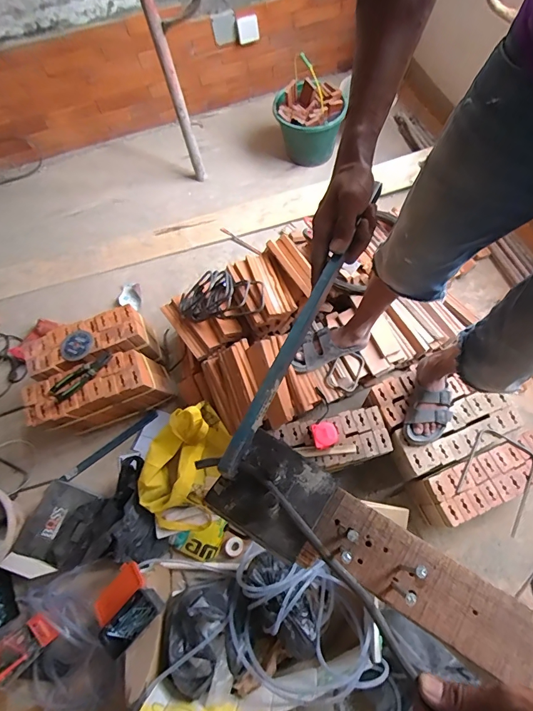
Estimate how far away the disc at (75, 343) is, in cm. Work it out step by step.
Opposite edges: (60, 345), (93, 345)
True size ≈ 10.2 cm
Size in pixels = 93 − 60 = 33 px
Focal length ≈ 390 px
Distance from the camera = focal length × true size / size in pixels = 390 × 10.2 / 33 = 120.5 cm
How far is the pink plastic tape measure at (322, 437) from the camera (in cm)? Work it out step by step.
Opposite edges: (320, 421), (330, 447)
True size ≈ 7.7 cm
Size in pixels = √((330 − 320)² + (447 − 421)²) = 28 px
Distance from the camera = focal length × true size / size in pixels = 390 × 7.7 / 28 = 107.2 cm
